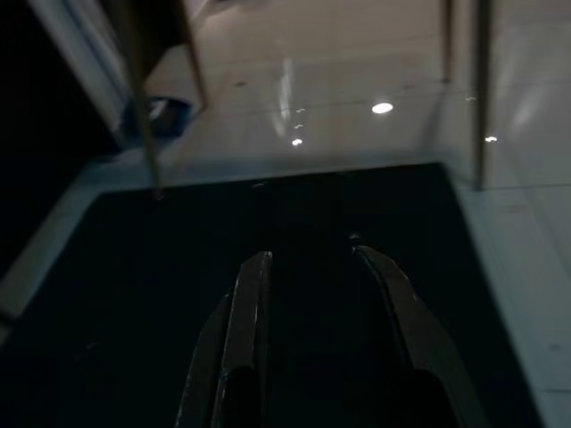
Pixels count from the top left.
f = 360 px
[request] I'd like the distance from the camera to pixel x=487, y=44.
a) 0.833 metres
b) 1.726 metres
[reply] a)
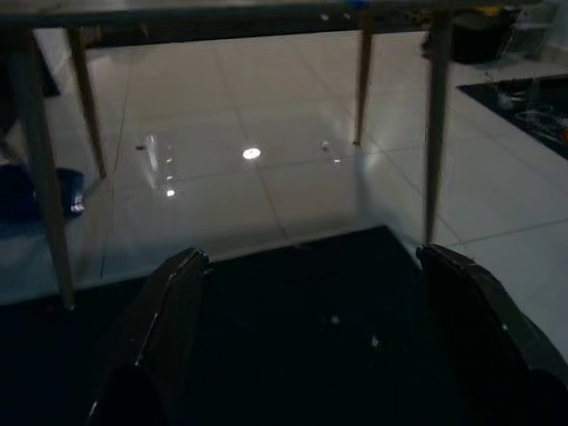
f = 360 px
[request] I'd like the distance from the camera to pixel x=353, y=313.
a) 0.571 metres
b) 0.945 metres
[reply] b)
